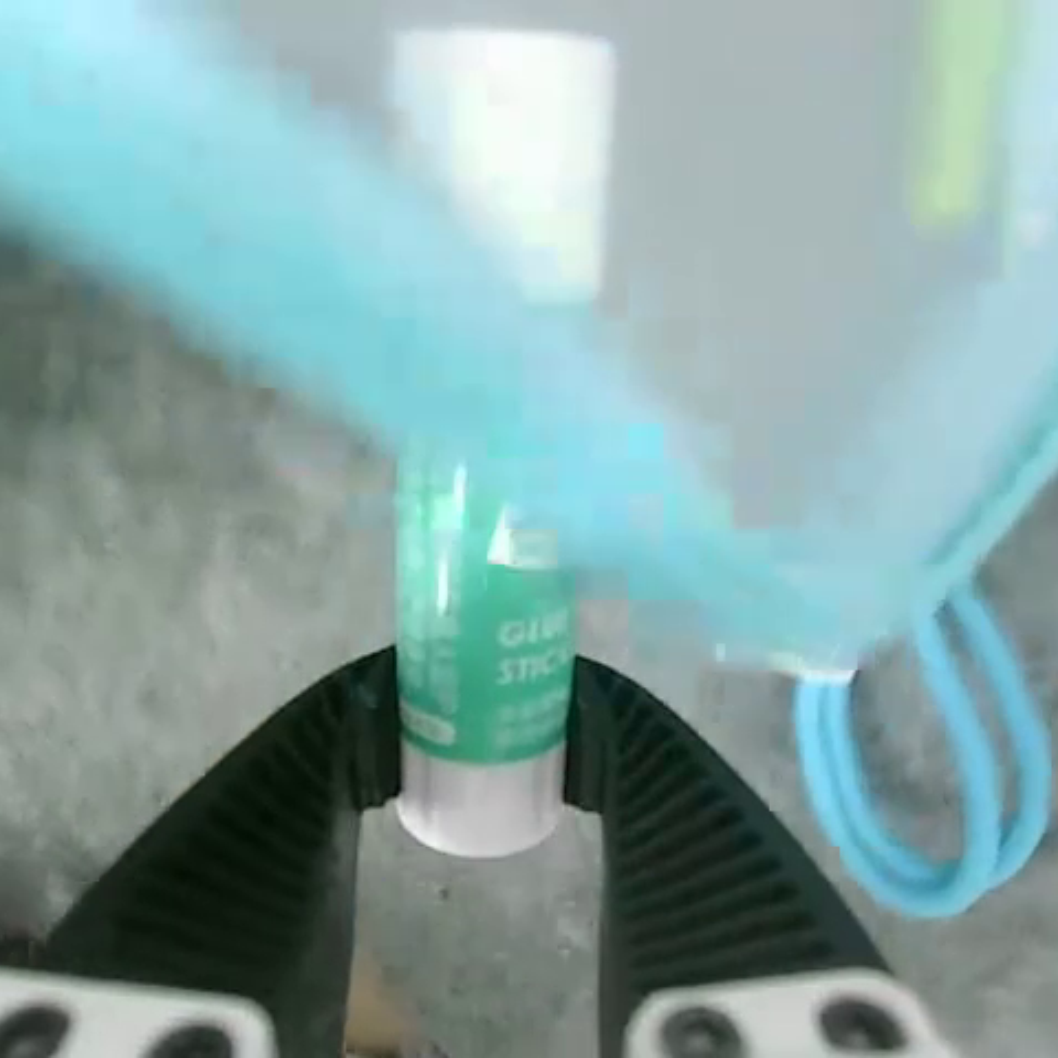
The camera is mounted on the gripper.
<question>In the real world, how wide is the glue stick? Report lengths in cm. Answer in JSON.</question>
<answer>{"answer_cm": 2.1}</answer>
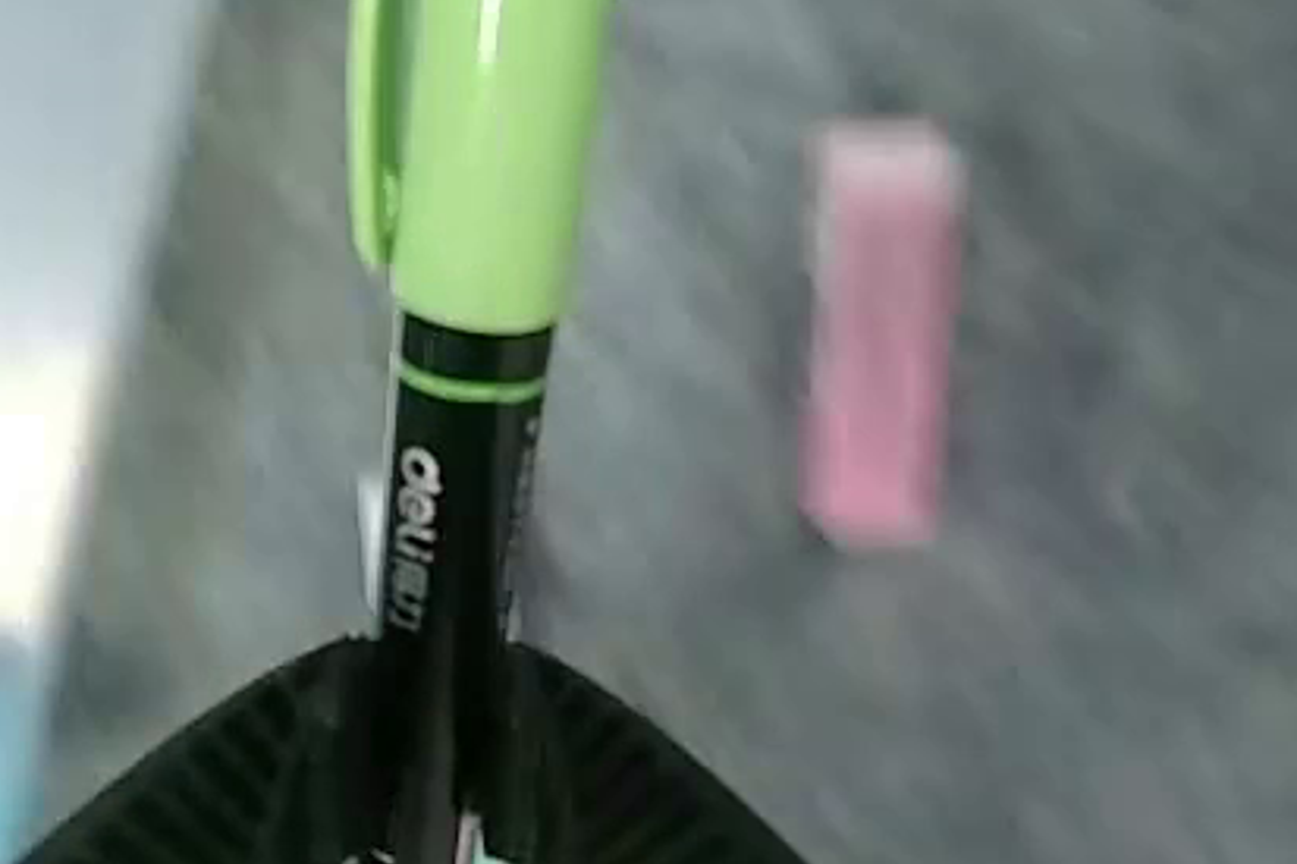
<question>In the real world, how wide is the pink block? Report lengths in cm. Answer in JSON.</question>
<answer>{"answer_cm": 2.2}</answer>
